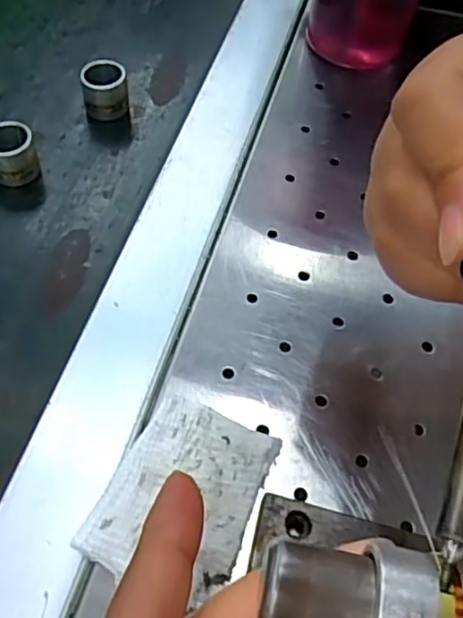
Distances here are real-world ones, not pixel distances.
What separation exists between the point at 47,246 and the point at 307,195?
0.131m

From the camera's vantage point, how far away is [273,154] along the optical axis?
0.327 metres

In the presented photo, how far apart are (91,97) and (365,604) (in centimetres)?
28.5

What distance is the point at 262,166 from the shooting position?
32.1 centimetres

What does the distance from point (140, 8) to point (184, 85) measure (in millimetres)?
90

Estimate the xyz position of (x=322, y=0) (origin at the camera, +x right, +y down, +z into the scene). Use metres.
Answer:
(0.054, -0.183, 0.364)

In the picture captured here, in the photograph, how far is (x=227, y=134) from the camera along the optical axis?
1.076 feet

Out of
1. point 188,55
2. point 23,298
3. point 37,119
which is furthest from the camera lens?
point 188,55

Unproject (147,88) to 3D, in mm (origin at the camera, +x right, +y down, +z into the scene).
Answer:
(-49, -128, 354)

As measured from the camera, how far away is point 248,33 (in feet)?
1.251

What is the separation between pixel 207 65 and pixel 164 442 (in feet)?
0.781

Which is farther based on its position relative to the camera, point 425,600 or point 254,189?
point 254,189

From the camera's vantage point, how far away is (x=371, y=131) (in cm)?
34.0

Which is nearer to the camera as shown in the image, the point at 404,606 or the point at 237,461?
the point at 404,606

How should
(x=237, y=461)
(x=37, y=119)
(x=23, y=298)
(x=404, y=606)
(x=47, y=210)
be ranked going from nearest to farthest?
(x=404, y=606) < (x=237, y=461) < (x=23, y=298) < (x=47, y=210) < (x=37, y=119)

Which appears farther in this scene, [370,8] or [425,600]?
[370,8]

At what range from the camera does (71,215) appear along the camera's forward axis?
0.995ft

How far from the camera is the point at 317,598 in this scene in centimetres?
13.1

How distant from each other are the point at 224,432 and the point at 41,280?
0.112m

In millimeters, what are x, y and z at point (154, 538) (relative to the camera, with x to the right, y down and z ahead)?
(-19, 57, 156)

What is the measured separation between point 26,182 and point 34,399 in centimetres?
12.4

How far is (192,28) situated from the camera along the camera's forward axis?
0.395 meters

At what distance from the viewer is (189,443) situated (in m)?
0.236
